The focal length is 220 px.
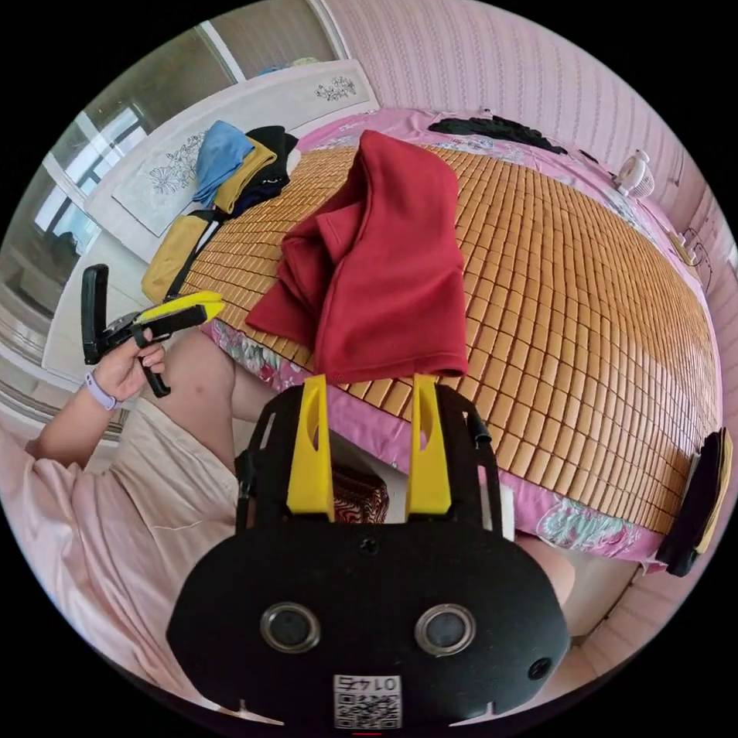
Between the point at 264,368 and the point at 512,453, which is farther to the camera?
the point at 264,368

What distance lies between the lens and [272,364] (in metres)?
0.339

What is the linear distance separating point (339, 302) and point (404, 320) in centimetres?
8.8

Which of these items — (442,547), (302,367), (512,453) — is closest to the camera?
(442,547)

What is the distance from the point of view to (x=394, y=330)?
0.278 metres

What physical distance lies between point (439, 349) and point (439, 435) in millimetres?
193

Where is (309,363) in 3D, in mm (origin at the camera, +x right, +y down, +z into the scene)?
(-86, -8, 307)

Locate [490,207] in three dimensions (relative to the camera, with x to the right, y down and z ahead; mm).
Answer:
(276, -371, 372)

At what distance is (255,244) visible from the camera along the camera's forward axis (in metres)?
0.467

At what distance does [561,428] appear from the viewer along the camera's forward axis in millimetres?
217

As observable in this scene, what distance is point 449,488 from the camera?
0.061m

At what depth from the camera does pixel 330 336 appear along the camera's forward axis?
27.6 centimetres

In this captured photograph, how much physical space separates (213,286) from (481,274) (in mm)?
606

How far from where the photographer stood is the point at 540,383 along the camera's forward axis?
24.5cm

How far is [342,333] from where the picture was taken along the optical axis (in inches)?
10.99

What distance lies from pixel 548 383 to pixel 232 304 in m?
0.590

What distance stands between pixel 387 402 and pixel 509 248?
1.203 feet

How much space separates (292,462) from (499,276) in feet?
1.291

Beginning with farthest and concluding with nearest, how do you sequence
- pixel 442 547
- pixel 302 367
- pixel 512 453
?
pixel 302 367 > pixel 512 453 > pixel 442 547

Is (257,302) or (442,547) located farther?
(257,302)

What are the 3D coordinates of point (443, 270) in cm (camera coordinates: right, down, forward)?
(10.4, -13.8, 27.7)

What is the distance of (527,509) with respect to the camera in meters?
0.197

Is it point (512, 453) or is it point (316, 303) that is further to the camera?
point (316, 303)
